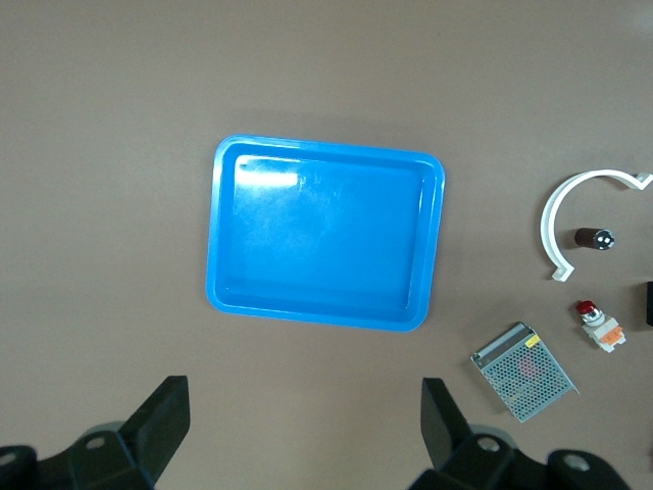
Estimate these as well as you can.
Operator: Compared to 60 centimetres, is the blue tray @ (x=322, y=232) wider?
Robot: Nope.
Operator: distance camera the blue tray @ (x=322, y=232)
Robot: 61 centimetres.
